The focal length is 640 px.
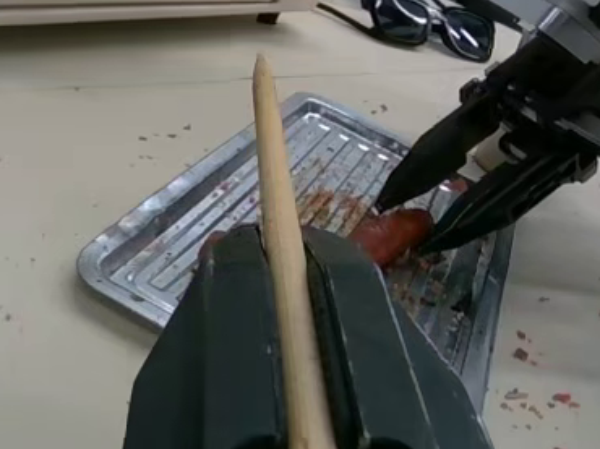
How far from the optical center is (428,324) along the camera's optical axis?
261mm

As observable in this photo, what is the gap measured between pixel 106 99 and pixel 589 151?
9.55 inches

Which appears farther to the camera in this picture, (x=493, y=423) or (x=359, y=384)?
(x=493, y=423)

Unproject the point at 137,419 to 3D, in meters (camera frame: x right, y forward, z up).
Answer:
(-0.016, 0.063, -0.020)

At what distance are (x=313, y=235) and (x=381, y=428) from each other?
32 millimetres

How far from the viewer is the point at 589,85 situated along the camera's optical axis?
0.279 m

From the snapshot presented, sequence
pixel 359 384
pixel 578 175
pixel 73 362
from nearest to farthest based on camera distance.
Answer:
1. pixel 359 384
2. pixel 73 362
3. pixel 578 175

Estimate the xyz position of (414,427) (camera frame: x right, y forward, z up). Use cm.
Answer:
(1.1, 6.3, -1.9)

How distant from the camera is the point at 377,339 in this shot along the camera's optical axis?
0.228 feet

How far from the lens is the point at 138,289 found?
0.723 ft

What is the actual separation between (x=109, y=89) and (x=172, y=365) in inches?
12.51

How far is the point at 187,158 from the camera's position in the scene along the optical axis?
1.053ft

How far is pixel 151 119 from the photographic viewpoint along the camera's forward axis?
1.129 feet

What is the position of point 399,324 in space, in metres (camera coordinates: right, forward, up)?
(0.011, 0.072, -0.011)

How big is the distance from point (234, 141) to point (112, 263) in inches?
4.59

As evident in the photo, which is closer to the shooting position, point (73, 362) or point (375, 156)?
point (73, 362)

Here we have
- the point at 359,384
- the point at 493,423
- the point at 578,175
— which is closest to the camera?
the point at 359,384

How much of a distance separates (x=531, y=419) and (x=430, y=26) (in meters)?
0.498

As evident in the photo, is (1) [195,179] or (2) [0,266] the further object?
(1) [195,179]

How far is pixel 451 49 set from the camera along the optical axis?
67.0 centimetres

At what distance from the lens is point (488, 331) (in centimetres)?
26.7

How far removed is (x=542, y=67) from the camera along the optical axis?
28.7 cm

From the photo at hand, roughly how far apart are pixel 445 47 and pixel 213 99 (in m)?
0.382
